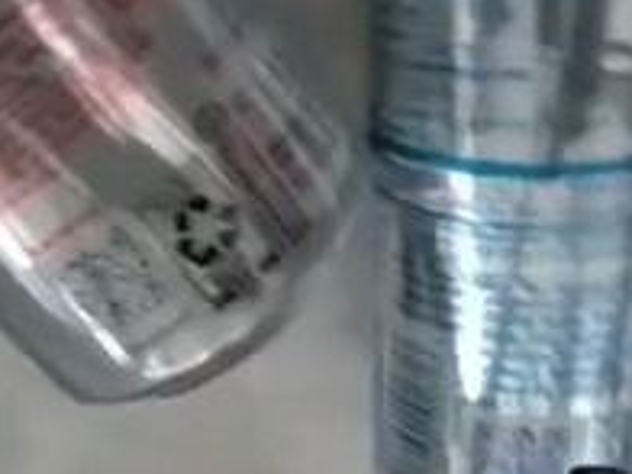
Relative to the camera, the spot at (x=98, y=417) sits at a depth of 227 mm.
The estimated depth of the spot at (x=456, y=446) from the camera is 175 mm.
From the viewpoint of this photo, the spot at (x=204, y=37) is 137 mm away.
